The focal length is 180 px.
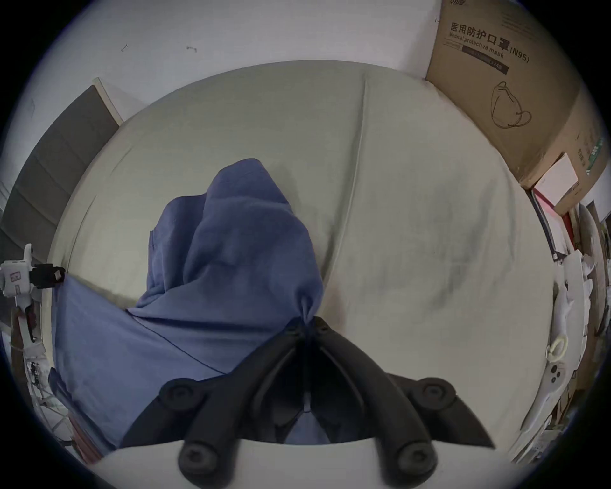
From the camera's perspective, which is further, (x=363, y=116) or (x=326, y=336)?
(x=363, y=116)

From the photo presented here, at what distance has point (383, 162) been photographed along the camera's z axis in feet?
0.54

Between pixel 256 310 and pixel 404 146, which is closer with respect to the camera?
pixel 256 310

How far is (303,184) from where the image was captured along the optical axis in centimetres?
15.3

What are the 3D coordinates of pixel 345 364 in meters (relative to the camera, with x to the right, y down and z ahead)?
(0.016, 0.048, 0.061)

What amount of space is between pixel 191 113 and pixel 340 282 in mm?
422

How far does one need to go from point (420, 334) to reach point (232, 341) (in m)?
0.13

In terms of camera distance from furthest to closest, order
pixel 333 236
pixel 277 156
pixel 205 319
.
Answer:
pixel 277 156 → pixel 333 236 → pixel 205 319

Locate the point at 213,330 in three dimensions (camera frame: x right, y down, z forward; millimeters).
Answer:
(-62, 58, 102)

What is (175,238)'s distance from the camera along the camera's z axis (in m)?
0.12

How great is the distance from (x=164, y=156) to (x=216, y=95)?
0.23 m

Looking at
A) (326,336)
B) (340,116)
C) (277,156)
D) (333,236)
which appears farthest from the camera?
(340,116)

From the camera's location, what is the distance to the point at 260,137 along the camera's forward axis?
0.19m

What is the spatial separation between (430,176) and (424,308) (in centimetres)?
13.8

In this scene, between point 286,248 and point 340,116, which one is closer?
point 286,248

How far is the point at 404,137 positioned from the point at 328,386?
266 mm

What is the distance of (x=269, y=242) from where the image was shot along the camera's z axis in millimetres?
120

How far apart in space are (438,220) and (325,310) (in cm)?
12.9

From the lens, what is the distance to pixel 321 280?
111 mm

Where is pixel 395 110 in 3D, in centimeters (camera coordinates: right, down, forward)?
(14.7, -21.9, 21.9)

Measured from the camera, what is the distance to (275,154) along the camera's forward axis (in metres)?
0.17

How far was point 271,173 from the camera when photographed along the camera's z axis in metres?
0.16

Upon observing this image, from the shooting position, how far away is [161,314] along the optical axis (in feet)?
0.33
